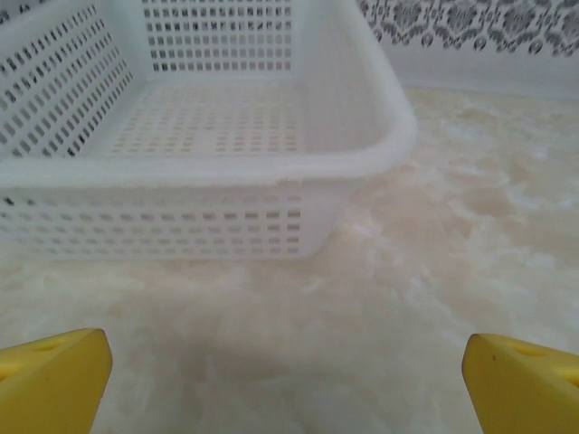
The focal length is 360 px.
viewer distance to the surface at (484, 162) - 0.313m.
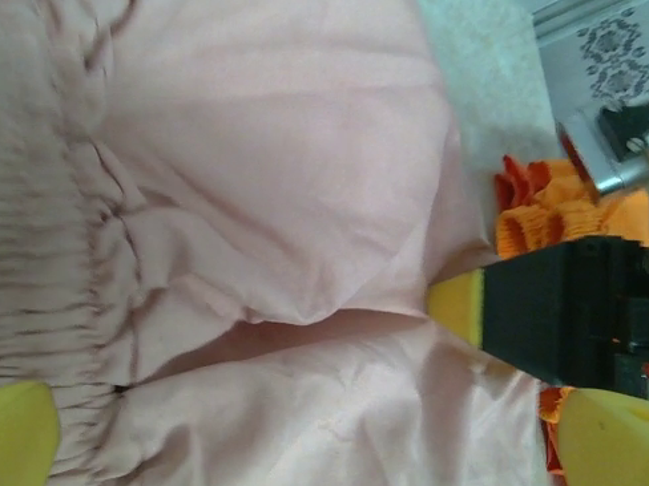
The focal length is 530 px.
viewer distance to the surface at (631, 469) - 0.077m.
